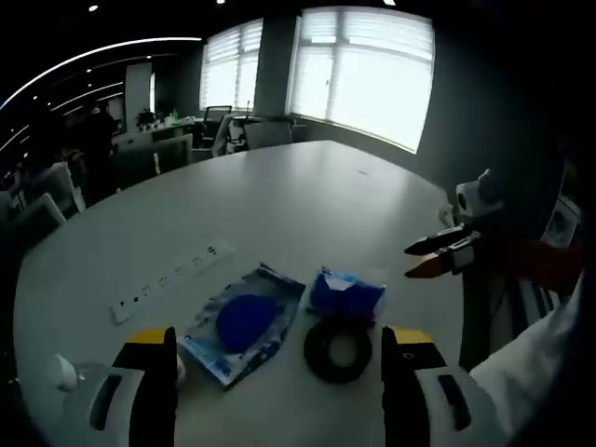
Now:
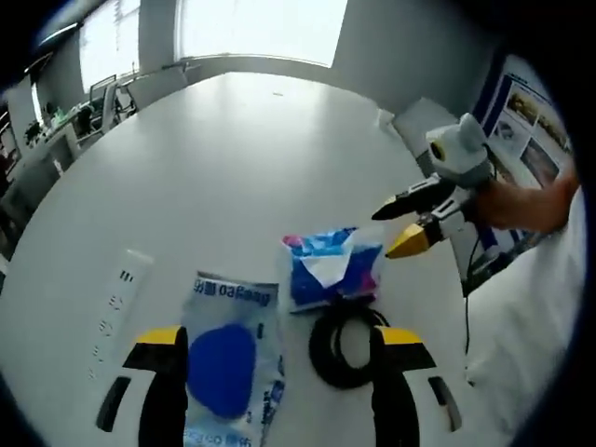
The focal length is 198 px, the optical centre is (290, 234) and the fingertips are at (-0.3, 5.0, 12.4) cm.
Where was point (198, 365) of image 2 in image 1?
[231, 311]
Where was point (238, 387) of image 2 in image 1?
[249, 335]
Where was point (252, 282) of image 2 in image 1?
[291, 279]
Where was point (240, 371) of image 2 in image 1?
[256, 325]
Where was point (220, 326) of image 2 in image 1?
[259, 295]
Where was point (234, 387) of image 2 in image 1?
[245, 333]
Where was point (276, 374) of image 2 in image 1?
[277, 339]
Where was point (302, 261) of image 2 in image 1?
[324, 276]
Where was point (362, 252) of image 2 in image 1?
[367, 288]
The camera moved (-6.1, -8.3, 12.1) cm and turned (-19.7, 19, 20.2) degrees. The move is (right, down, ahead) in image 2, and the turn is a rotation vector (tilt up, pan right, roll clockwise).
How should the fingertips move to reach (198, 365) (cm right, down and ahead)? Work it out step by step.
In image 1: (231, 311)
Lens distortion: too large to triangulate
Depth by eye ≈ 17.6 cm
Right of the camera ≈ -10.8 cm
Down from the camera ≈ 15.4 cm
Offset = (right, down, depth) - fingertips = (-10.8, 15.4, 17.6) - (-0.3, 5.0, 12.4) = (-10.5, 10.4, 5.2) cm
Is that point where the fingertips would close? no
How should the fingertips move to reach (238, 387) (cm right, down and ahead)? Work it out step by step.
In image 1: (249, 335)
Lens distortion: too large to triangulate
Depth by eye ≈ 16.9 cm
Right of the camera ≈ -5.9 cm
Down from the camera ≈ 17.4 cm
Offset = (right, down, depth) - fingertips = (-5.9, 17.4, 16.9) - (-0.3, 5.0, 12.4) = (-5.6, 12.4, 4.5) cm
Is that point where the fingertips would close? no
